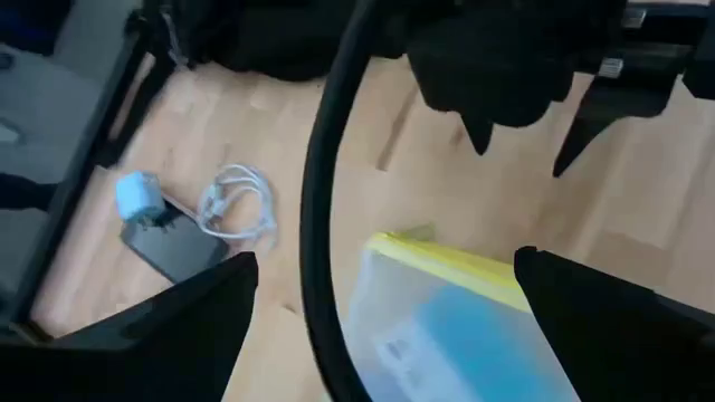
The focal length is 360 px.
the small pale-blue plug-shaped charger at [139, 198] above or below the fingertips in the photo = above
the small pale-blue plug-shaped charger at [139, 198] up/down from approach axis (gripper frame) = down: 3 inches
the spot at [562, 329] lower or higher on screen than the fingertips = lower
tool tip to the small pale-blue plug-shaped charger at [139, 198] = 15 inches
